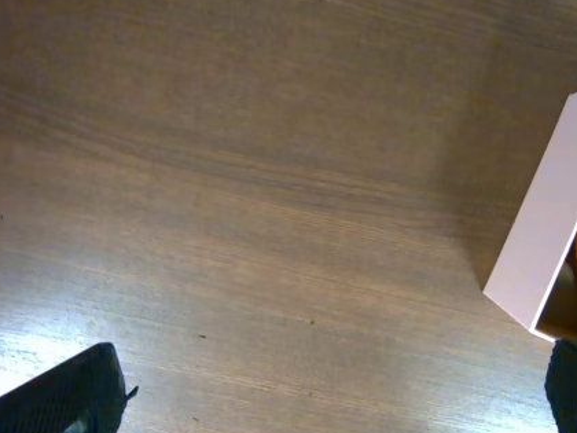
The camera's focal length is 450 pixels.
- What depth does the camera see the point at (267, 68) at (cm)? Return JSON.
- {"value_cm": 39.0}
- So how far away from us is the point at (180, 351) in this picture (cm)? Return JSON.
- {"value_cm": 42.0}
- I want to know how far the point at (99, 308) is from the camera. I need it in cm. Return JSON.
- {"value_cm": 42.8}
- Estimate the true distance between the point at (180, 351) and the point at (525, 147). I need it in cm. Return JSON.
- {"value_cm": 35.6}
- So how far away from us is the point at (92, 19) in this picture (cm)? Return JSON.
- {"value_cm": 41.0}
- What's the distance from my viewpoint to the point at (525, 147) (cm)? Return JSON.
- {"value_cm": 36.2}
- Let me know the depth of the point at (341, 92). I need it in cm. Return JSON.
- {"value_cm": 38.2}
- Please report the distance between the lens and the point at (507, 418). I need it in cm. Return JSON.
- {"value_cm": 38.1}
